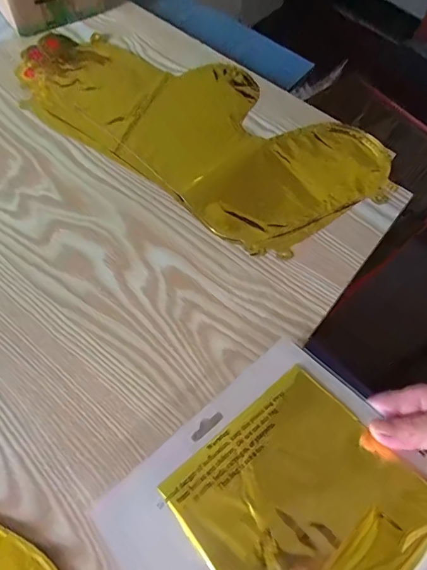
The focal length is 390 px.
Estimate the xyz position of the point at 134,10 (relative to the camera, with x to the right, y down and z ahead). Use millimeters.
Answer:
(-110, -381, 546)

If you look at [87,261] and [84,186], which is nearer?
[87,261]

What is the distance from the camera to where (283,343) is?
1.079ft

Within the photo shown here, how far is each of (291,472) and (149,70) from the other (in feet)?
1.556

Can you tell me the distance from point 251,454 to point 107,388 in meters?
0.130

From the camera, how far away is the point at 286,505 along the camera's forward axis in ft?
0.811

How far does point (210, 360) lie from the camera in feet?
1.108

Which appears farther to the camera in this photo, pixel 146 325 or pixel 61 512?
pixel 146 325

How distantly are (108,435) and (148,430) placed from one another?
0.031m

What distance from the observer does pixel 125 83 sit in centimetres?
48.4

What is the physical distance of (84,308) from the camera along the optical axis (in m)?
0.353

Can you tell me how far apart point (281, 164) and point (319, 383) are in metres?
0.260

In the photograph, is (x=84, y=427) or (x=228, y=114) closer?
(x=84, y=427)

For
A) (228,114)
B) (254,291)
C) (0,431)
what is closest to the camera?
(0,431)

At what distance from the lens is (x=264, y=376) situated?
313mm

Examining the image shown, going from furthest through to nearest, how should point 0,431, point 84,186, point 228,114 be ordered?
point 228,114
point 84,186
point 0,431

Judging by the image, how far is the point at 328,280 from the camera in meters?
0.378

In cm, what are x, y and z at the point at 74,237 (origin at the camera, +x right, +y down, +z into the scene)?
(-13.5, -4.6, 38.3)

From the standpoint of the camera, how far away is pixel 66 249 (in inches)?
14.86

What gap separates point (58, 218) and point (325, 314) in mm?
276

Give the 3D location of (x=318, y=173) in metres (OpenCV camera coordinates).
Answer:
(0.117, -0.124, 0.438)

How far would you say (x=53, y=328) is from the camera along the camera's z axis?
1.125ft

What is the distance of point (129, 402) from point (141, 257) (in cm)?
13.6
